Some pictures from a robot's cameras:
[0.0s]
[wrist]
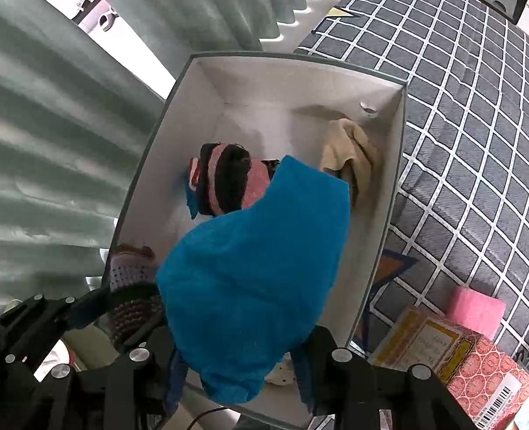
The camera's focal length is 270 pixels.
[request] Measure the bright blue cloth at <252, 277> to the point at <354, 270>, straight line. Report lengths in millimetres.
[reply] 183 millimeters
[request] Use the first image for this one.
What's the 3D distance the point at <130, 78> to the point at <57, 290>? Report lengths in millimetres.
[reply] 757 millimeters
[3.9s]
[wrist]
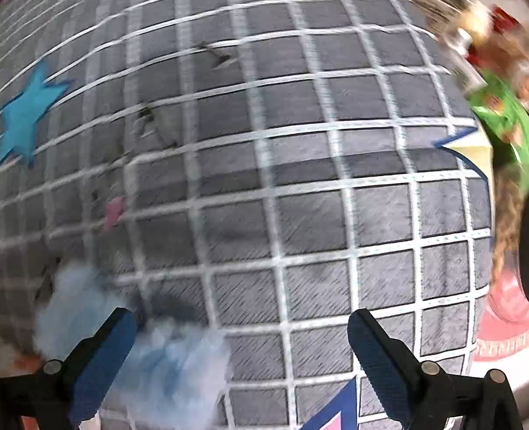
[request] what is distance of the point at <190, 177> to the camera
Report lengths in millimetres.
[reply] 146 millimeters
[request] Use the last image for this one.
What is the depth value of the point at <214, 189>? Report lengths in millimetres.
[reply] 145 millimeters
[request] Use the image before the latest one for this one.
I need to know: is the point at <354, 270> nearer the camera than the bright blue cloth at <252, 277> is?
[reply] no
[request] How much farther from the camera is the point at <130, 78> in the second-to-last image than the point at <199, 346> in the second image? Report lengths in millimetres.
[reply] 427 millimeters
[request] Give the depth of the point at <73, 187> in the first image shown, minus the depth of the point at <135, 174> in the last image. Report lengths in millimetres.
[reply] 483 millimeters
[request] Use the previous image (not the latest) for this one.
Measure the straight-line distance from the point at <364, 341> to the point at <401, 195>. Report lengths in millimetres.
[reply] 149 millimeters
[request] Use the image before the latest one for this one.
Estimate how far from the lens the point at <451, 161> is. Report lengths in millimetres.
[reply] 241 millimeters
